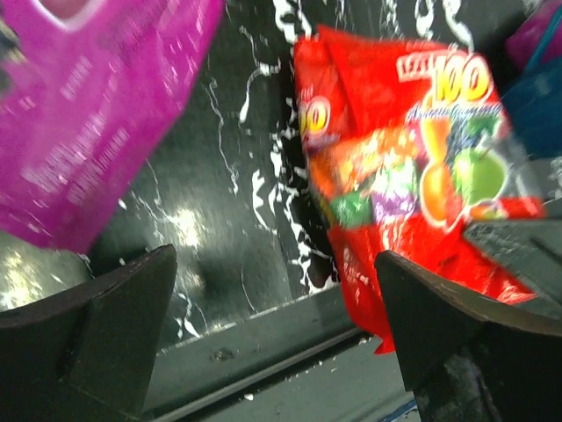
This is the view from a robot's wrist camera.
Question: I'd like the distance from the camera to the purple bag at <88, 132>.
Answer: 12.2 cm

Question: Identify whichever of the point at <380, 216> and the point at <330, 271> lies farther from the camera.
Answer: The point at <330, 271>

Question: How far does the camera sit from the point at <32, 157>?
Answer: 11.2 cm

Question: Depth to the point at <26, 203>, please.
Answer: 11.1 cm

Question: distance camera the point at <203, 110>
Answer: 19.9 cm

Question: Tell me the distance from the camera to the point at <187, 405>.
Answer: 18.7 cm

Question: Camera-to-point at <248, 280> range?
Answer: 20.5 cm

